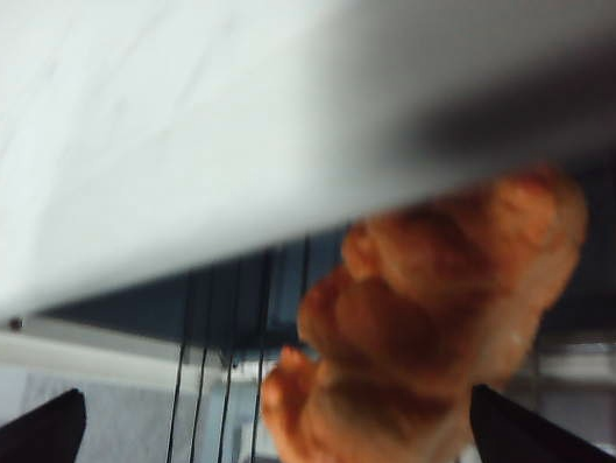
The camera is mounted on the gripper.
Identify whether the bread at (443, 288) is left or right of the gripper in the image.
That's right.

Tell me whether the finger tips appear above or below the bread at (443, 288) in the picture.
In the picture, the finger tips are below the bread at (443, 288).

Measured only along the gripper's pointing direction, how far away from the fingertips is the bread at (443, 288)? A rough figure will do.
Approx. 0.01 m.

